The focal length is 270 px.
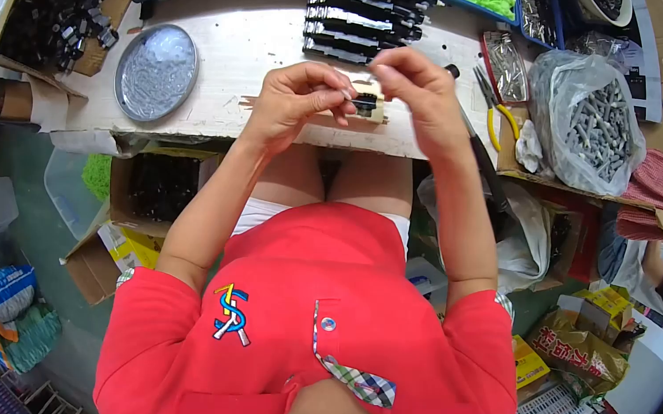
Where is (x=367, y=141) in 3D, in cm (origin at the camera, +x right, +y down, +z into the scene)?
(4.8, -8.4, 34.5)

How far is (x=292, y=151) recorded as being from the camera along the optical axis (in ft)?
1.547

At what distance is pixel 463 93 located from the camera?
0.341 metres

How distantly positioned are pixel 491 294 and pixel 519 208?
1.088 feet

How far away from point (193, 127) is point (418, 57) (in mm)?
291

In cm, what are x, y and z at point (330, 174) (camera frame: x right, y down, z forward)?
(-0.2, -6.6, 55.1)

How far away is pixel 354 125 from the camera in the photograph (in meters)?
0.337

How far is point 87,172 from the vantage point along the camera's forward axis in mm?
852

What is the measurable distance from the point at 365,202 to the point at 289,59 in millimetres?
275

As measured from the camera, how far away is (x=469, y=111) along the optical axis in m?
0.347

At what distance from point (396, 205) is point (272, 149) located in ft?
0.940

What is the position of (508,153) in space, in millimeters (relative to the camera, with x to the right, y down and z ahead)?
(284, -77, 360)

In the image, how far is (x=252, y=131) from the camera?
24.3 cm

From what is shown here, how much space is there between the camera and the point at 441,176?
263 mm

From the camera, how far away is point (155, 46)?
270 mm

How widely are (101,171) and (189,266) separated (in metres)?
1.003

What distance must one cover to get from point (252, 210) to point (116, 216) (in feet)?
1.659

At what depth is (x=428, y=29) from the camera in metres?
0.317
